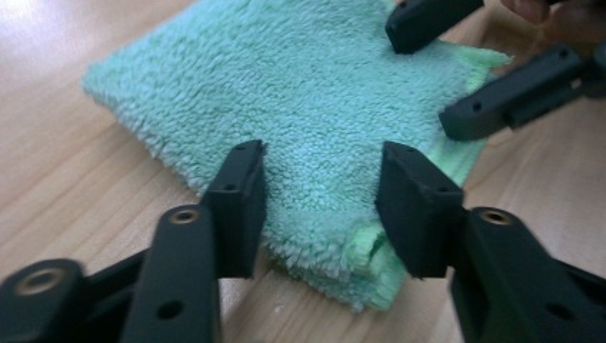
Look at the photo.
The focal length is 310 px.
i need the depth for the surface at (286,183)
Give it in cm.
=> 10.0cm
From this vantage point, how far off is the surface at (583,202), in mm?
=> 130mm
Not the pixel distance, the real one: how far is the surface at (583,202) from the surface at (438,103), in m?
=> 0.075m
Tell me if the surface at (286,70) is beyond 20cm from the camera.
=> No
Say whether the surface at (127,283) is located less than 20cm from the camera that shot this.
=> Yes
